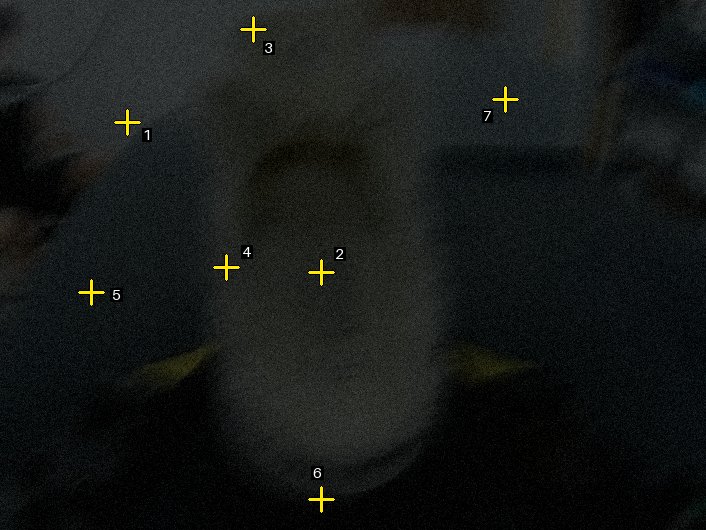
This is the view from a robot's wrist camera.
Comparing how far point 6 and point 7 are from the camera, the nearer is point 6.
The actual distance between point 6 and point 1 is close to 1.670 m.
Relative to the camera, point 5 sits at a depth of 0.150 m.
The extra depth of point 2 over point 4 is 0.037 m.
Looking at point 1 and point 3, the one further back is point 1.
